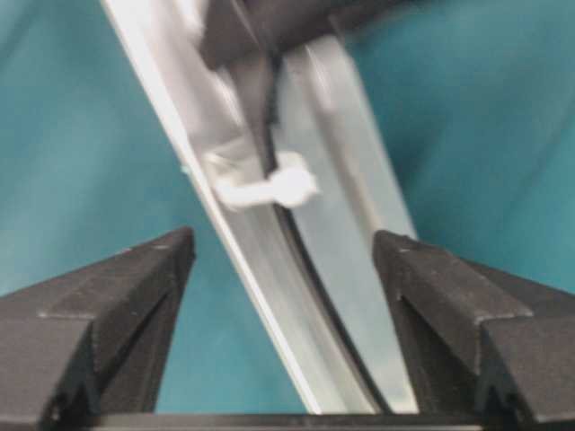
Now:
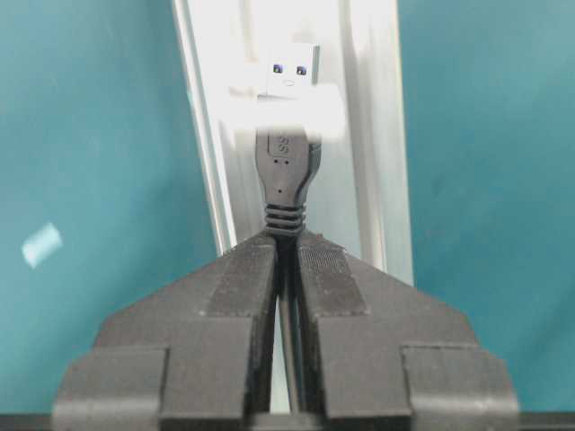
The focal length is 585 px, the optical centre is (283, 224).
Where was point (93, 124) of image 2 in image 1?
out of view
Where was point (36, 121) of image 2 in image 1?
out of view
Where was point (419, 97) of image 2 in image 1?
out of view
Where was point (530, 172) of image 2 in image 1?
out of view
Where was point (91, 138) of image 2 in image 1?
out of view
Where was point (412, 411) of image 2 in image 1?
out of view
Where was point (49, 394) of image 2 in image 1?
out of view
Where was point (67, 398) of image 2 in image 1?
out of view
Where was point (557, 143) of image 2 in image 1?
out of view
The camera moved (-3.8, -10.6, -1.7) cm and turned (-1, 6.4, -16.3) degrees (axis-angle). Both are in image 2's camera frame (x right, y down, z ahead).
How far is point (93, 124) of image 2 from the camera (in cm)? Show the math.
Same point in image 1: out of view, so can't triangulate
Estimated depth ≈ 17.0 cm
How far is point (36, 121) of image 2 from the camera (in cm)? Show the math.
Same point in image 1: out of view, so can't triangulate
Estimated depth ≈ 16.5 cm
